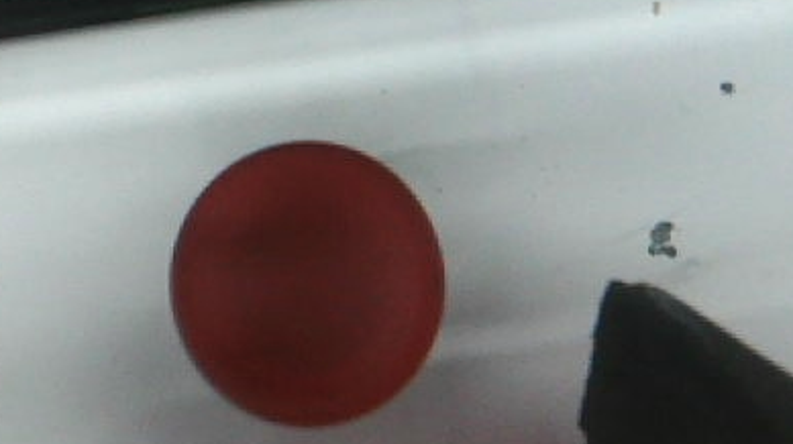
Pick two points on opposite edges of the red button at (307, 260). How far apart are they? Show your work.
True size ≈ 4.0 cm
Edges: (307, 143), (307, 424)
Size in pixels = 424 − 143 = 281 px
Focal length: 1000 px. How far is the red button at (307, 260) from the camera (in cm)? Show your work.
Distance = focal length × true size / size in pixels = 1000 × 4.0 / 281 = 14.2 cm
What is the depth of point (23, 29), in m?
0.22
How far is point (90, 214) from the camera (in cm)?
21.5
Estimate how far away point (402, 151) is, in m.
0.22
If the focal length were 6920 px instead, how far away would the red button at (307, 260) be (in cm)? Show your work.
Distance = focal length × true size / size in pixels = 6920 × 4.0 / 281 = 98.5 cm
